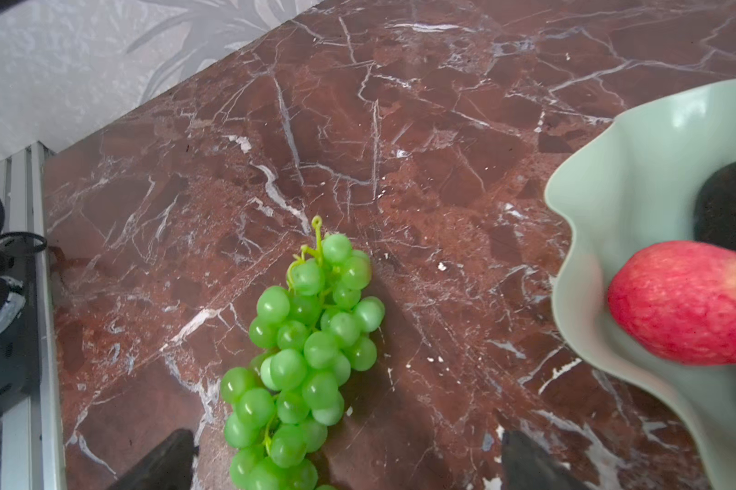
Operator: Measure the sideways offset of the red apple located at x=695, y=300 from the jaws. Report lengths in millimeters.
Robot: Right 163 mm.
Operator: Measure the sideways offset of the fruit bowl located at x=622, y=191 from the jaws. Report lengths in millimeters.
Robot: Right 169 mm.
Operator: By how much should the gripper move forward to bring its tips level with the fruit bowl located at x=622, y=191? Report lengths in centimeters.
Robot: 12.0 cm.
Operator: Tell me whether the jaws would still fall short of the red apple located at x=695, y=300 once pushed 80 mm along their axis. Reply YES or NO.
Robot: NO.
